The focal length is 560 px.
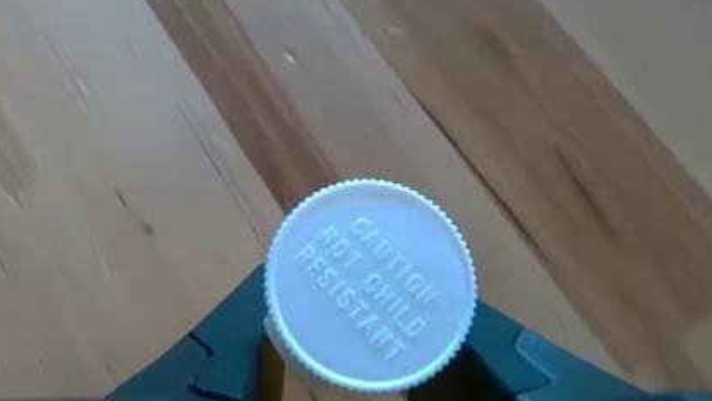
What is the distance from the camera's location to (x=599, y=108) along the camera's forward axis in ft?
0.485

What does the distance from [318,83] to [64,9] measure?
0.245ft

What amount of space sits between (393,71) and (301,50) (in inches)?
0.99

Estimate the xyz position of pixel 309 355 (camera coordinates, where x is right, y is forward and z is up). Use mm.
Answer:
(-6, 66, -18)

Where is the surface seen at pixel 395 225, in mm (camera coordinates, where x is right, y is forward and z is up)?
(5, 71, -3)

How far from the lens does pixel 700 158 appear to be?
14.6cm

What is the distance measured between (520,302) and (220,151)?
8.1cm

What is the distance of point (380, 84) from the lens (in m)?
0.146

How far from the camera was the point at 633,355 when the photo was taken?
5.27 inches

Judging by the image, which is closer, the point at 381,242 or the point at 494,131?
the point at 381,242

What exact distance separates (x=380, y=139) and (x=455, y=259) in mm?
75

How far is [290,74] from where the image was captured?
5.70 inches

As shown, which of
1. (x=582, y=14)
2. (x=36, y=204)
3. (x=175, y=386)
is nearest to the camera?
(x=175, y=386)

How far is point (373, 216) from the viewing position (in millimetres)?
71

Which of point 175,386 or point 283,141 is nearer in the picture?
point 175,386

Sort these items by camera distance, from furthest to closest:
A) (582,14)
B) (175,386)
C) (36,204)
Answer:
(582,14), (36,204), (175,386)

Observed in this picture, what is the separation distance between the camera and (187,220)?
0.134 metres

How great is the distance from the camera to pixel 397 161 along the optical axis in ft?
0.463

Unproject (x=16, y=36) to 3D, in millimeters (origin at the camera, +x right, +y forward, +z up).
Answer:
(-94, 143, 45)

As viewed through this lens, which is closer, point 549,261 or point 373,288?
point 373,288

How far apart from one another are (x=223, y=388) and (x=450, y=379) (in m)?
0.033

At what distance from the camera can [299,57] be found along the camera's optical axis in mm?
146

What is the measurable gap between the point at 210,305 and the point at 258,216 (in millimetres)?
24
